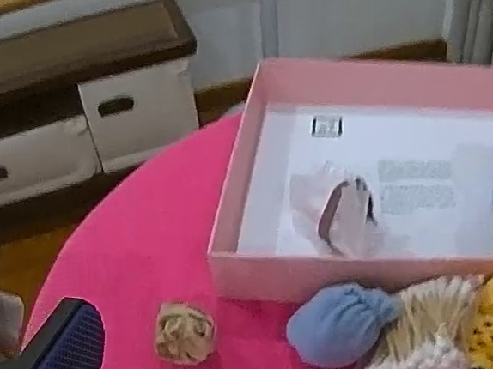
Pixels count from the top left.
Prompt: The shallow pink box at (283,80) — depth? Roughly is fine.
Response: 52 cm.

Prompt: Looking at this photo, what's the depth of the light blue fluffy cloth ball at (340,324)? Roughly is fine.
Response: 32 cm.

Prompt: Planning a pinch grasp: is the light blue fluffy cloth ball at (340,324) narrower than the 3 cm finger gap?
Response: No.

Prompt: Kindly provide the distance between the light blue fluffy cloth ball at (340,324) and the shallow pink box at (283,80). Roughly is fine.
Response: 27 cm.

